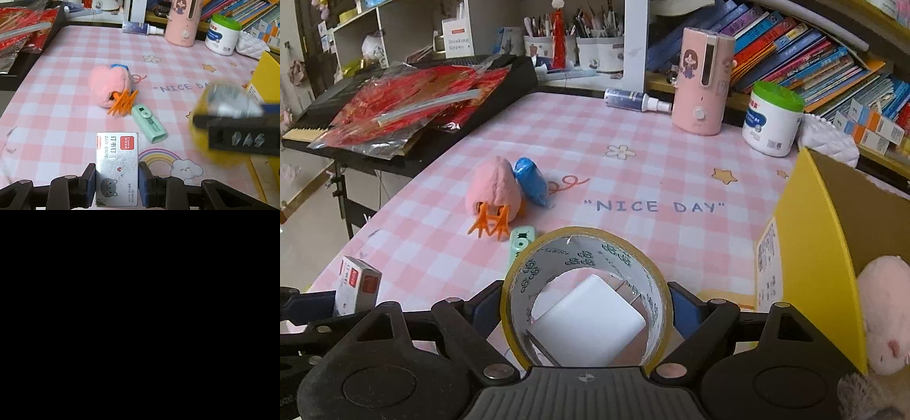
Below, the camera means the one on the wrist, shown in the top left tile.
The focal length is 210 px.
Q: Of the pink chick toy @ (108, 86) and the worktop @ (68, 80), which lies nearer to the camera?
(A) the pink chick toy
(B) the worktop
A: (A) the pink chick toy
Q: How far should the jaws open to grab the mint correction tape @ (149, 126)?
(A) 2.8 cm
(B) 1.5 cm
A: (A) 2.8 cm
Q: Which one is more in the foreground, the small staple box @ (117, 168) or the mint correction tape @ (149, 126)?
(A) the small staple box
(B) the mint correction tape
A: (A) the small staple box
Q: Estimate, in the real 3D scene, the distance from the mint correction tape @ (149, 126) to the worktop @ (68, 80).
(A) 17.7 cm
(B) 9.2 cm
(C) 4.8 cm
A: (A) 17.7 cm
